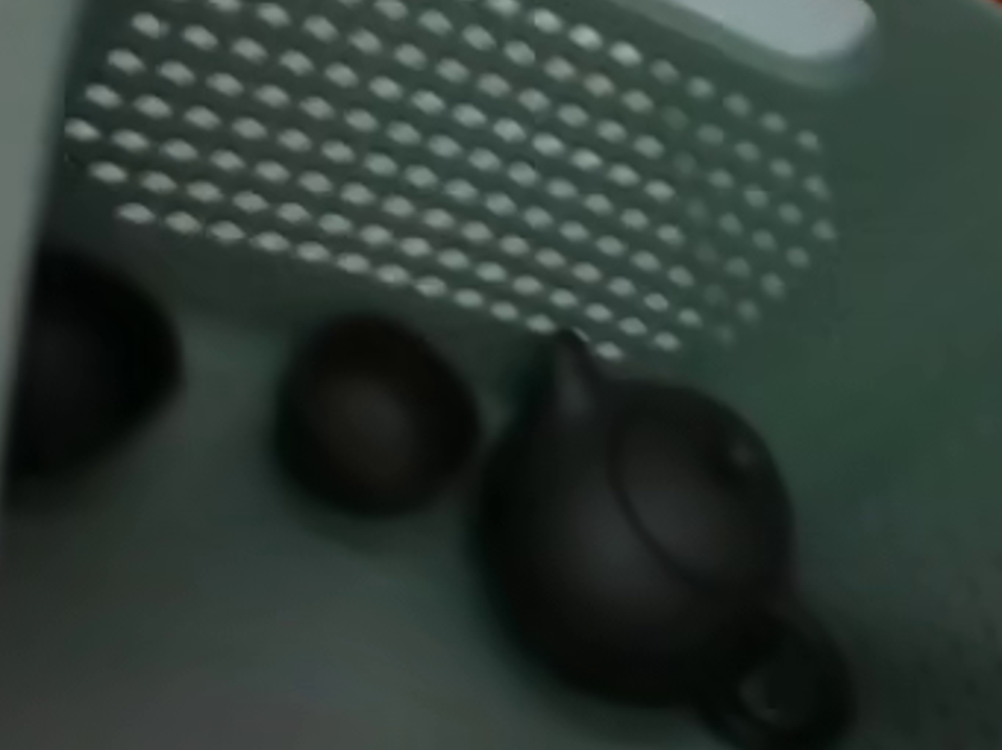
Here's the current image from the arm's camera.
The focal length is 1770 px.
Estimate the dark teapot at (639, 557)'s real width, not how big it looks in the image. -> approximately 9.0cm
Estimate the camera's range to the dark teapot at (639, 557). -> approximately 38.8cm
